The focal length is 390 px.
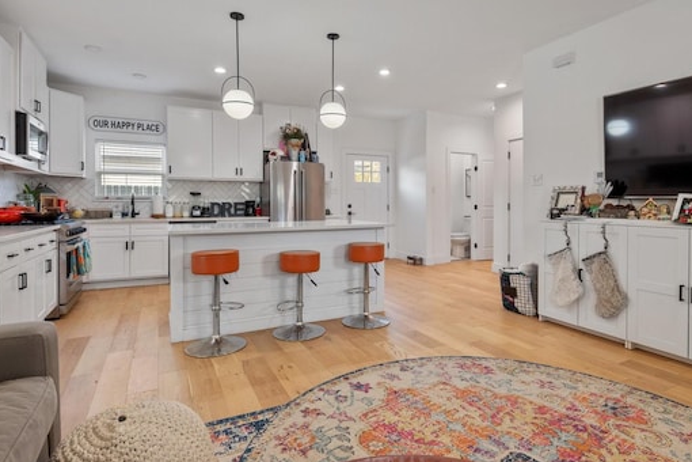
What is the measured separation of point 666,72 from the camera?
3.05 meters

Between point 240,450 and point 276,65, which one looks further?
point 276,65

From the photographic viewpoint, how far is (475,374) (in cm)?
260

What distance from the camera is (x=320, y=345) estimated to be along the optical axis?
319 cm

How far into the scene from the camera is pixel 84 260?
14.9 feet

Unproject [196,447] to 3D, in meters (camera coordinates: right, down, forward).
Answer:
(-0.55, 0.80, 1.52)

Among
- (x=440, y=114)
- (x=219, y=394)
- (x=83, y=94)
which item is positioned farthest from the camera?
(x=440, y=114)

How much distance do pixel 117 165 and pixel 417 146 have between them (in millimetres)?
4896

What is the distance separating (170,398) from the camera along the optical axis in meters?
2.39

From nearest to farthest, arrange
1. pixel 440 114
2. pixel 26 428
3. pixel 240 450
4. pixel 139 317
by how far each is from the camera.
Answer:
pixel 26 428
pixel 240 450
pixel 139 317
pixel 440 114

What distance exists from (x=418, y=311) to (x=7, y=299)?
3351 millimetres

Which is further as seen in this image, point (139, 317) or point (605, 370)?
point (139, 317)

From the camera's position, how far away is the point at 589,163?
3.68 meters

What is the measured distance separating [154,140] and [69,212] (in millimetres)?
1505

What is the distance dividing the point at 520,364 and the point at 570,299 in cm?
103

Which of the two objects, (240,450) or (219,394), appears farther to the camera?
(219,394)

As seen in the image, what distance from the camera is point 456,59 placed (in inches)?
175

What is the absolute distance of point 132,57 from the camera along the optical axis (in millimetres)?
4535

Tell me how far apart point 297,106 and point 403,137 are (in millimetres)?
2205

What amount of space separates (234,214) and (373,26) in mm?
3817

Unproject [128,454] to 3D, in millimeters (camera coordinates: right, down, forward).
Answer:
(-713, 732, 1357)

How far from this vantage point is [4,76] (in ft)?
11.7

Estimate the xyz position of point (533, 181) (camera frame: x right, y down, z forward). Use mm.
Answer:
(2125, -563, 4290)
